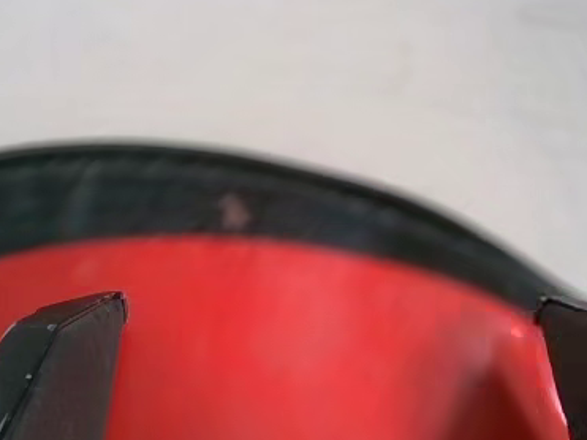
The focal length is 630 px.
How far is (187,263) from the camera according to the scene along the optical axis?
114 mm

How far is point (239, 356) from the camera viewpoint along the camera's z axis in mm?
102

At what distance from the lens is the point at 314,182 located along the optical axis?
0.428 feet

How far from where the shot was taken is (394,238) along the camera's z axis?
124 mm

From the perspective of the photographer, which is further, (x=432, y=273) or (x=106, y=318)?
(x=432, y=273)

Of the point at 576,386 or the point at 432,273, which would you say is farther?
the point at 432,273

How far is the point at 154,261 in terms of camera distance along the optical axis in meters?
0.114

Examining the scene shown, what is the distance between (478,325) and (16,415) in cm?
7.9

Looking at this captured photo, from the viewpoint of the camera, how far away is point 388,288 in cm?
11.5

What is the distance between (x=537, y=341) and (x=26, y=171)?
4.01 inches

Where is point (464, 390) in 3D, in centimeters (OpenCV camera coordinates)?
(2.9, 2.9, 10.3)

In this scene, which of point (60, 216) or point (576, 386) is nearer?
point (576, 386)

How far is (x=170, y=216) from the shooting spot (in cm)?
12.1

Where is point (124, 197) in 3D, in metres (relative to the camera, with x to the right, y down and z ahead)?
(-0.033, -0.004, 0.123)

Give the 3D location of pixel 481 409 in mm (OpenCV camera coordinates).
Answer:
(31, 31, 101)

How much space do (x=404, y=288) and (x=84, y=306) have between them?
5.7 cm

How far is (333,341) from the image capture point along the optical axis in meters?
0.107

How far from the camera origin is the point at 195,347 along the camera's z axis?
10.1 cm

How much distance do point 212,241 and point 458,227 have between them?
0.165 feet
